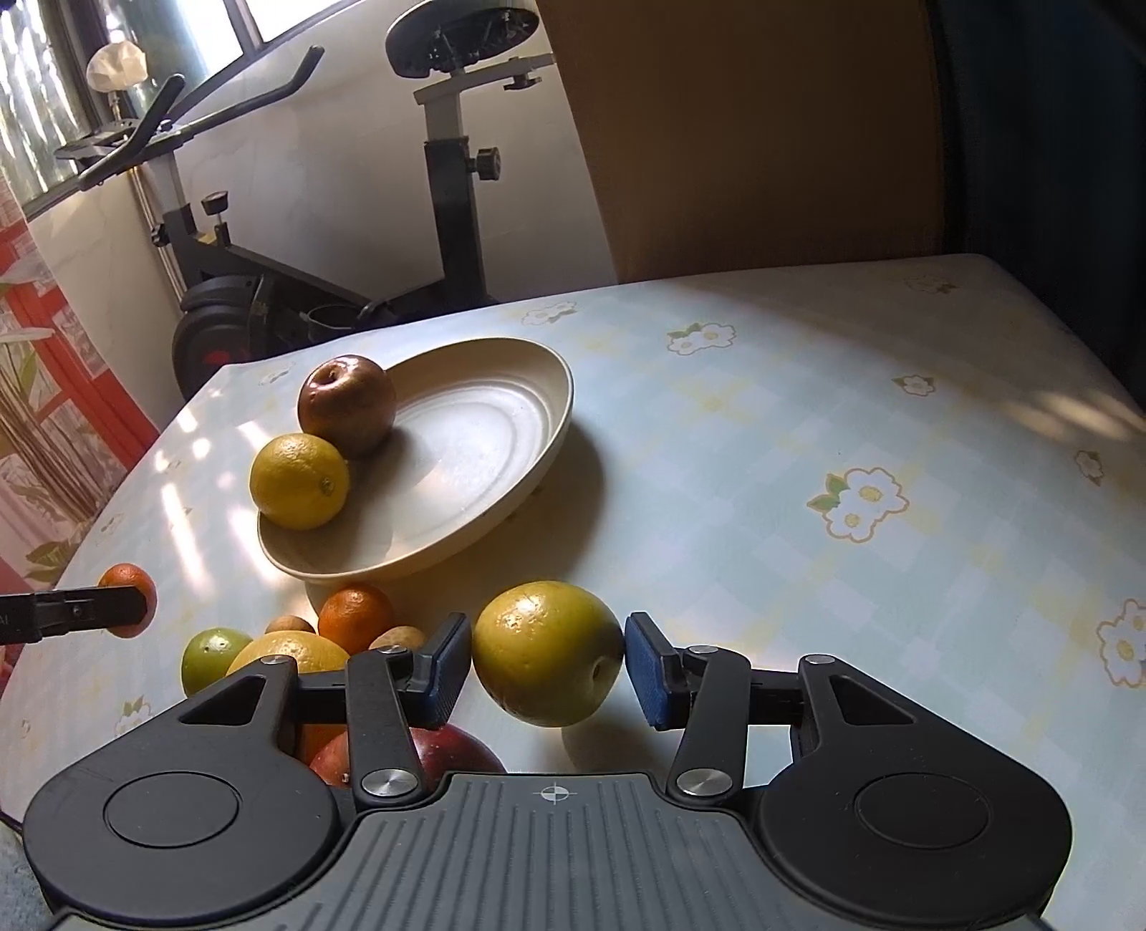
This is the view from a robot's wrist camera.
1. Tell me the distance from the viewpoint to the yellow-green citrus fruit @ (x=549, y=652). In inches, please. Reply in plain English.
The distance between the lens and the yellow-green citrus fruit @ (x=549, y=652) is 5.0 inches.
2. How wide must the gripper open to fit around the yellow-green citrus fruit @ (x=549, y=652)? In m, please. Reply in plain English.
The yellow-green citrus fruit @ (x=549, y=652) is approximately 0.041 meters in width.
